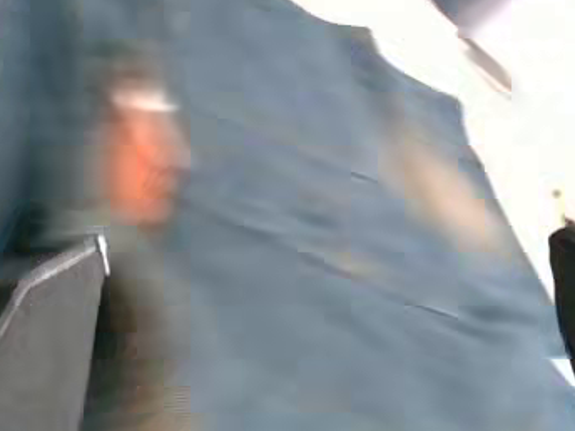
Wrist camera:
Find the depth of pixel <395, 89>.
The camera is 558 mm from pixel <395, 89>.
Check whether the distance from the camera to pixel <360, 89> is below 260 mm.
No.
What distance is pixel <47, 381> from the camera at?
The camera is 80 mm from pixel <47, 381>.
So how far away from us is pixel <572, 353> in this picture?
Pixel <572, 353> sits about 94 mm away.
